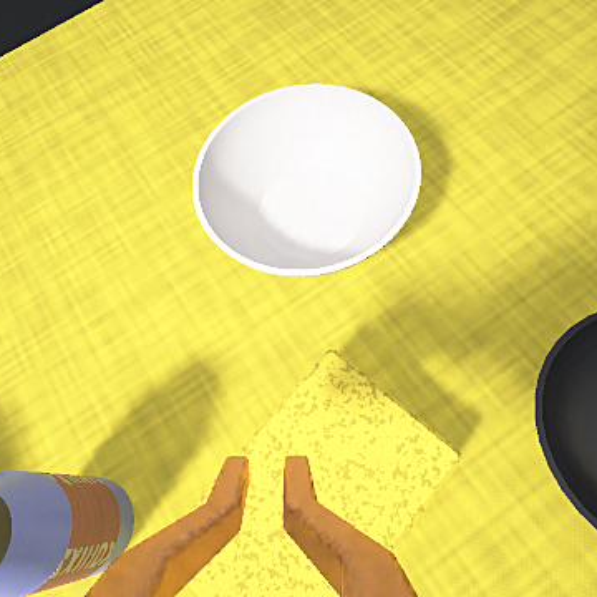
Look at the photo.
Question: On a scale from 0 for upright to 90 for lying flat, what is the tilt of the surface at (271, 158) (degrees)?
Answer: 40 deg

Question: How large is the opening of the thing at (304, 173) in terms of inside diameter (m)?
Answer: 0.109 metres

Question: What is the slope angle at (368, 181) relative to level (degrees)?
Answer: 49 deg

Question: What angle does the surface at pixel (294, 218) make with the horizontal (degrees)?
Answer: 0 deg

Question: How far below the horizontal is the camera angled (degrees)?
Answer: 67 deg

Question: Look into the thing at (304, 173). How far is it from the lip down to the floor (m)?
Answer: 0.038 metres

